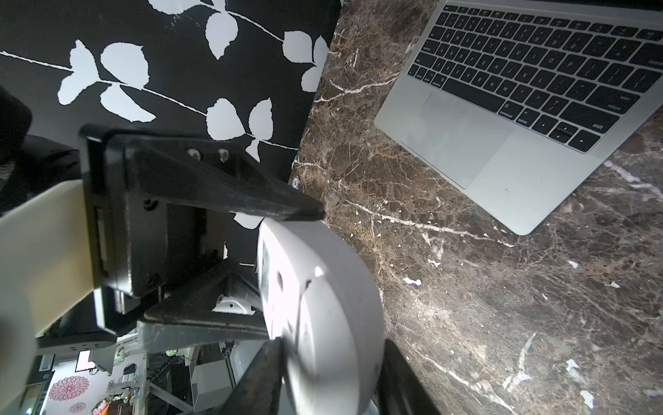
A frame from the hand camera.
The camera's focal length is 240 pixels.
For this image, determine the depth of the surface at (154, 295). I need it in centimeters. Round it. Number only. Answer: 12
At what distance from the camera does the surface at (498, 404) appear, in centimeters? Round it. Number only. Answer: 27
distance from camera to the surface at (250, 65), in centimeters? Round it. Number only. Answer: 59
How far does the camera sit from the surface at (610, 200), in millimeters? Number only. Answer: 233
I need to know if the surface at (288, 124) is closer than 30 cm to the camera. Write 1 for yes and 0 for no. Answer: 0
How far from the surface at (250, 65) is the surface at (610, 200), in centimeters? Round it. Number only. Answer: 67
